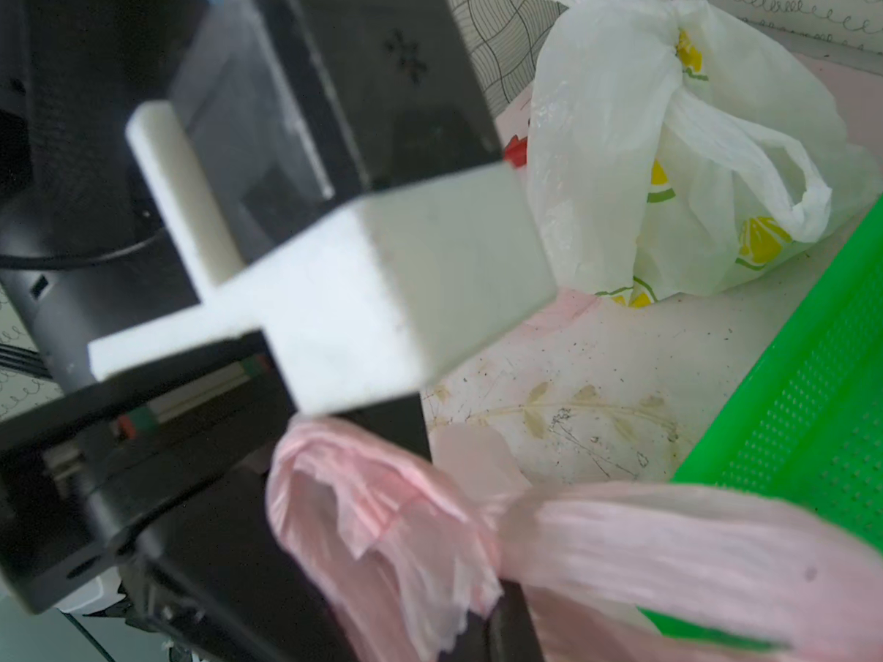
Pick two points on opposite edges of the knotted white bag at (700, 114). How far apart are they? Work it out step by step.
Physical size ~ 23.2 cm
Edge pixels: (530, 119), (837, 111)
Apparent size = sqrt((837 - 530)**2 + (119 - 111)**2) = 307 px
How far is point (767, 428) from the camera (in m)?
0.296
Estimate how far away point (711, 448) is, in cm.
28.2
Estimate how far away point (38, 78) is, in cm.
9.9
